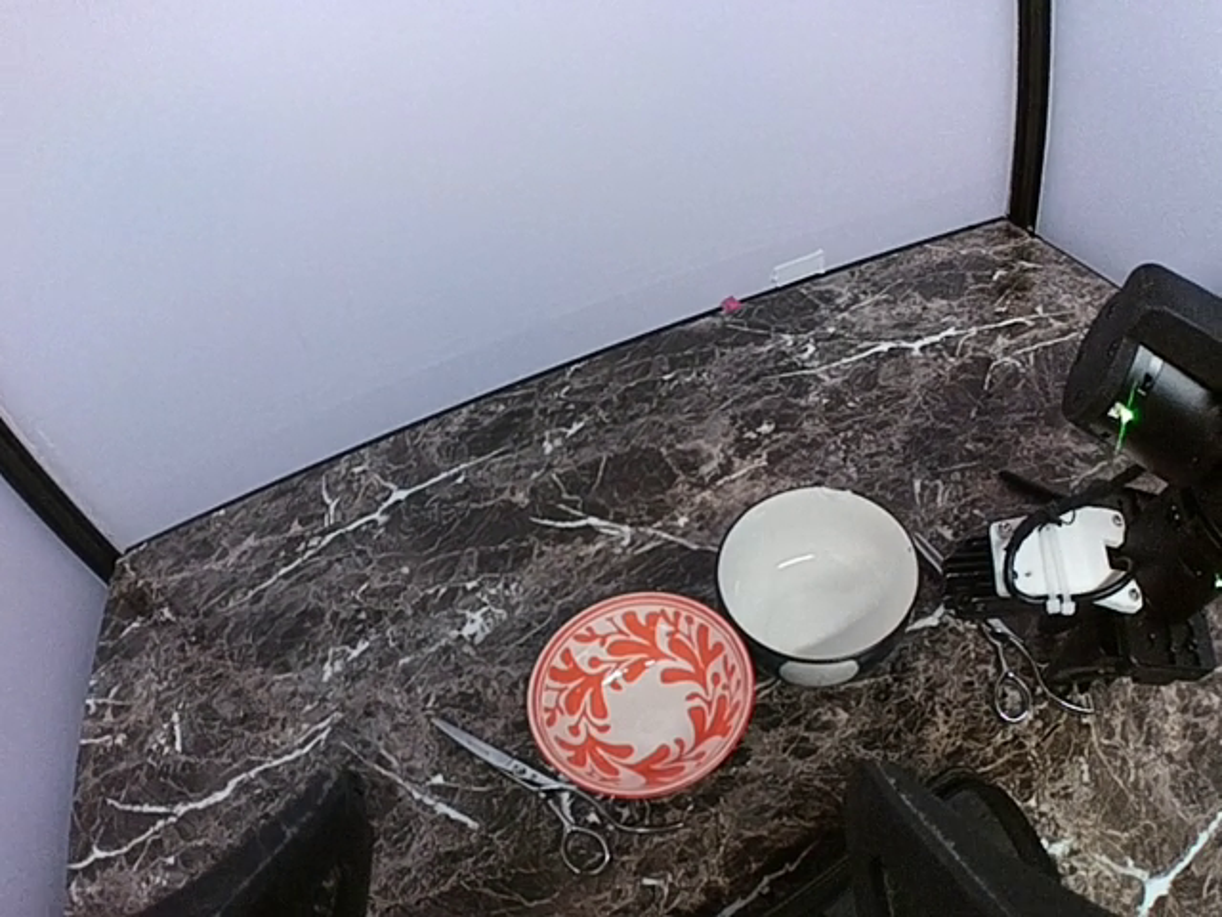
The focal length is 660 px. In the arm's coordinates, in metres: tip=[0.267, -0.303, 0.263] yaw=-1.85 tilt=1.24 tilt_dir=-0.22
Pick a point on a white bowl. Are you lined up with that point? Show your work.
White bowl: at (818, 577)
Where the gripper would land if lowered straight down: below the picture
Gap right in the picture ≈ 0.085 m
Gap up in the picture ≈ 0.187 m
Picture right, in the arm's axes = (cos(yaw), sin(yaw)) = (cos(-1.85), sin(-1.85)) = (-0.276, -0.961)
Picture up, in the arm's axes = (-sin(yaw), cos(yaw)) = (0.961, -0.276)
Move = gap right × picture right + gap up × picture up = 0.085 × (-0.276, -0.961) + 0.187 × (0.961, -0.276) = (0.156, -0.133) m
Target = tip + move = (0.267, -0.303) + (0.156, -0.133) = (0.423, -0.436) m
Distance to move = √(0.156² + (-0.133)²) = 0.205 m
Lined up (within 0.02 m)? 0.205 ≥ 0.02, so no
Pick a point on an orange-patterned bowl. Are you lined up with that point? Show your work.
Orange-patterned bowl: at (640, 692)
Where the gripper would land if lowered straight down: below the picture
Gap right in the picture ≈ -0.024 m
Gap up in the picture ≈ 0.140 m
Picture right, in the arm's axes = (cos(yaw), sin(yaw)) = (cos(-1.85), sin(-1.85)) = (-0.276, -0.961)
Picture up, in the arm's axes = (-sin(yaw), cos(yaw)) = (0.961, -0.276)
Move = gap right × picture right + gap up × picture up = -0.024 × (-0.276, -0.961) + 0.140 × (0.961, -0.276) = (0.141, -0.016) m
Target = tip + move = (0.267, -0.303) + (0.141, -0.016) = (0.408, -0.319) m
Distance to move = √(0.141² + (-0.016)²) = 0.142 m
Lined up (within 0.02 m)? 0.142 ≥ 0.02, so no
